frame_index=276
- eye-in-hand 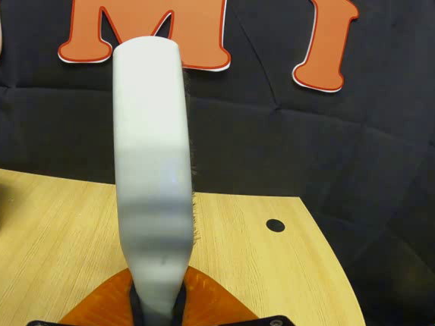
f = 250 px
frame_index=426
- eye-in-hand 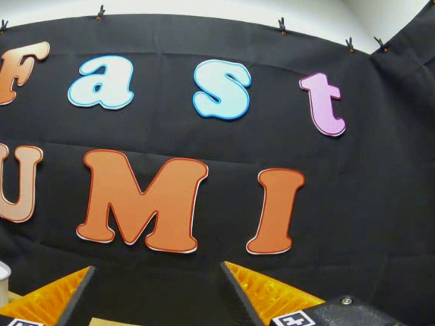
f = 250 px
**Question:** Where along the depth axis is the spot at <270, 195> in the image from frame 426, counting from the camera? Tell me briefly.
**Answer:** 527 mm, roughly.

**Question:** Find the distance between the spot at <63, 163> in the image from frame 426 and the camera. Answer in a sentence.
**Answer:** I'd say 461 mm.

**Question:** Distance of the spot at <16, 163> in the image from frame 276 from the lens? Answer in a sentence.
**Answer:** It's roughly 478 mm from the lens.

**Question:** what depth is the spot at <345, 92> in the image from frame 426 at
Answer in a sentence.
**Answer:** The spot at <345, 92> in the image from frame 426 sits about 613 mm away.

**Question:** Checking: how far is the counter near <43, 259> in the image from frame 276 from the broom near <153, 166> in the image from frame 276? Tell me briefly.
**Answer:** Around 377 mm, point to point.

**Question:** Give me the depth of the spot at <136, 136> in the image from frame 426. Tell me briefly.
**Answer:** Looks like 491 mm.

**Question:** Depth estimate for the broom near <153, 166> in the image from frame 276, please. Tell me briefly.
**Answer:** Roughly 100 mm.

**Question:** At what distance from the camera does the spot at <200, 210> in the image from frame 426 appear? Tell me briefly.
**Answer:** Approximately 500 mm.

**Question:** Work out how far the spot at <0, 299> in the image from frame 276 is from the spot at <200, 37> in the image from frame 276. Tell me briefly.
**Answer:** Roughly 600 mm in a straight line.

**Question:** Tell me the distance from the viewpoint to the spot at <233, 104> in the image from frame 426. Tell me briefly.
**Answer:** Approximately 532 mm.

